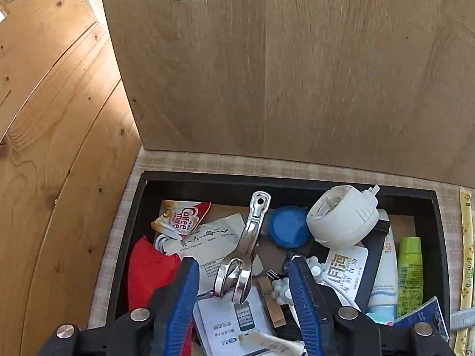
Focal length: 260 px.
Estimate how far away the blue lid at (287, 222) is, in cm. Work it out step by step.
True span ≈ 4.7 cm
Edge pixels: (284, 206), (292, 248)
Span in pixels = √((292 - 284)² + (248 - 206)²) = 43 px
Depth = focal length · true span / span in pixels = 260 · 4.7 / 43 = 28.4 cm
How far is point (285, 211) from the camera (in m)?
0.288
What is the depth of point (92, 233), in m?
0.274
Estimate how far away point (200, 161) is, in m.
0.344
